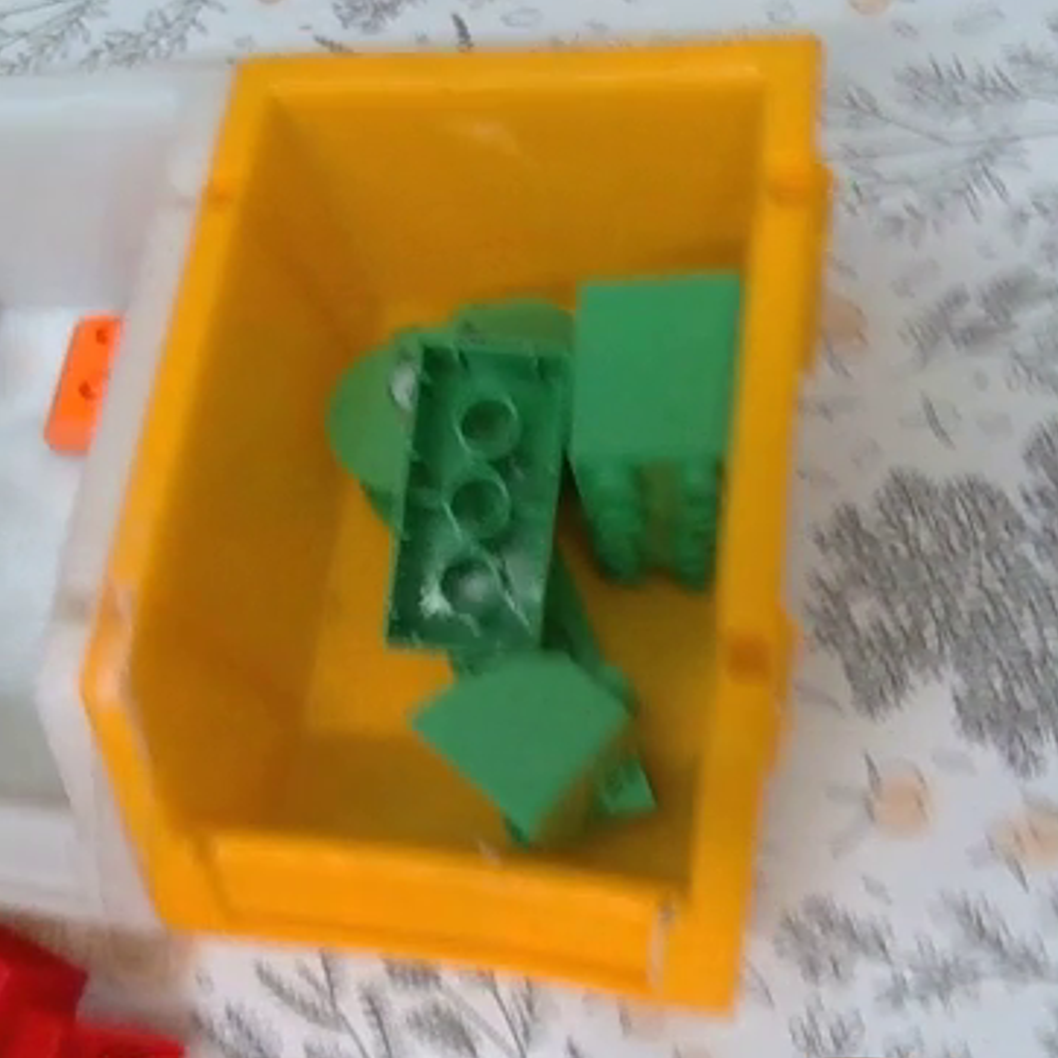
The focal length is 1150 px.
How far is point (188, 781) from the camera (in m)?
0.226
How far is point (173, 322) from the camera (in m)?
0.223
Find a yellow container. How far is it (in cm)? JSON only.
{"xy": [387, 188], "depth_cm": 25.4}
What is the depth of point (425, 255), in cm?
27.6
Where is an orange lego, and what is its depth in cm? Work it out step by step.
Position in the image: (77, 390)
Edge pixels: (64, 450), (100, 317)
Size in the image = √((100 - 64)² + (450 - 317)²) = 138 px
True size ≈ 3.6 cm
Depth = focal length × true size / size in the image = 1150 × 3.6 / 138 = 30.0 cm
